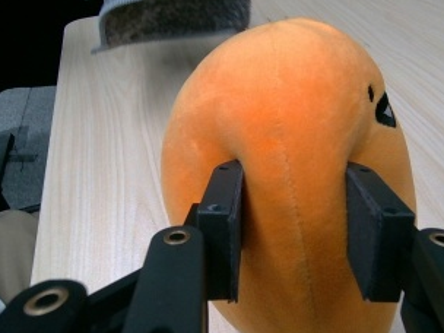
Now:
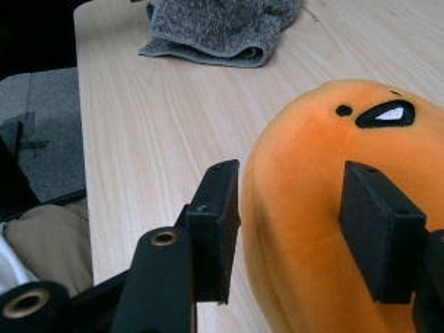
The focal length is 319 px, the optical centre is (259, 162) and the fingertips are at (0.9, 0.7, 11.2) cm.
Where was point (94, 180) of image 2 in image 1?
[51, 183]
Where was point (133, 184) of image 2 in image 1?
[90, 188]
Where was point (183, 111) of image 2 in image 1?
[152, 122]
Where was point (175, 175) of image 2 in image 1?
[134, 182]
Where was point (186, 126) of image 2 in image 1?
[152, 136]
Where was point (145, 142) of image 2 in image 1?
[109, 149]
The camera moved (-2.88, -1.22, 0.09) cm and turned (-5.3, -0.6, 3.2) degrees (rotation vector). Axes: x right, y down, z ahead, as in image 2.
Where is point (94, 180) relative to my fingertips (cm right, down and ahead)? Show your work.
Match in image 1: (51, 183)
Lens distortion: small
Without the rotation = (51, 183) rotated by (5.3, 0.6, -3.2) degrees = (57, 165)
Shift in x = 57 − 94 = -37 px
Pixels from centre = 57 − 259 = -202 px
Depth = (focal length × move right − pixels from centre × move ahead) / shift = (319 × (-2.88) − (-202) × 0.09) / (-37) = (-918.72 − (-18.18)) / (-37) = -900.54 / (-37) = 24.3 cm
Right of the camera ≈ -12.7 cm
Down from the camera ≈ 1.4 cm
Offset = (right, down, depth) − fingertips = (-12.7, 1.4, 24.3) − (0.9, 0.7, 11.2) = (-13.6, 0.7, 13.1) cm
Between the fingers? no
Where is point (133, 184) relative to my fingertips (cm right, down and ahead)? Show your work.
Match in image 1: (90, 188)
Lens distortion: small
Without the rotation = (90, 188) rotated by (5.3, 0.6, -3.2) degrees = (96, 168)
Shift in x = 96 − 133 = -37 px
Pixels from centre = 96 − 259 = -163 px
Depth = (focal length × move right − pixels from centre × move ahead) / shift = (319 × (-2.88) − (-163) × 0.09) / (-37) = (-918.72 − (-14.67)) / (-37) = -904.05 / (-37) = 24.4 cm
Right of the camera = (x − centre x) × depth / focal length = (133 − 259) × 24.4 / 319 = -9.6 cm
Down from the camera = (y − centre y) × depth / focal length = (184 − 162) × 24.4 / 319 = 1.7 cm
Offset = (right, down, depth) − fingertips = (-9.6, 1.7, 24.4) − (0.9, 0.7, 11.2) = (-10.5, 1.0, 13.2) cm
Between the fingers? no
